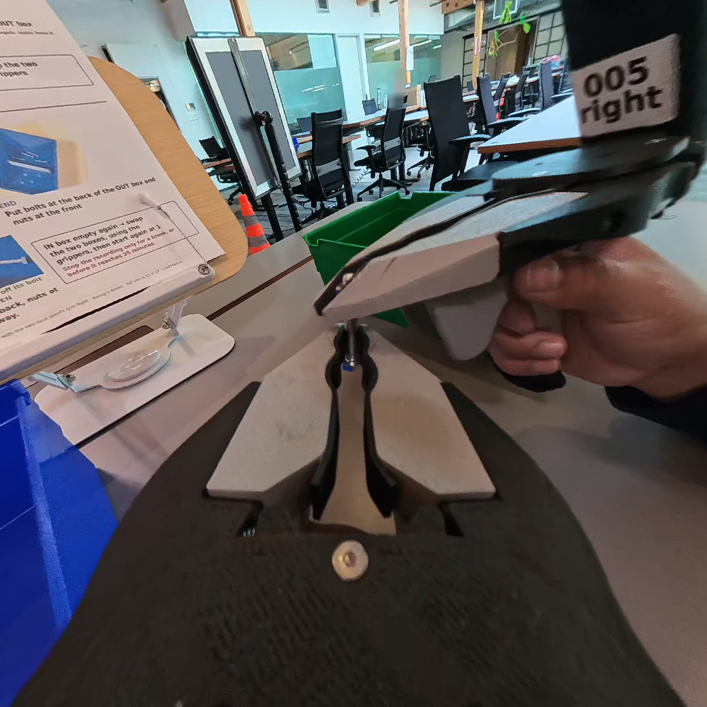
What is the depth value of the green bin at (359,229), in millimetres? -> 460 mm
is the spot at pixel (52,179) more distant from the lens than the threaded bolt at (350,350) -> yes
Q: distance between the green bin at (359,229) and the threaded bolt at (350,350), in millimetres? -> 382 mm
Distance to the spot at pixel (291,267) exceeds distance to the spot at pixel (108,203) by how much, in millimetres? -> 305 mm
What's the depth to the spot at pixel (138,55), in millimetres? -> 4890 mm
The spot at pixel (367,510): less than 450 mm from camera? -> yes
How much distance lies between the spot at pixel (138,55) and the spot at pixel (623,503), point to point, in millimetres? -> 7809 mm
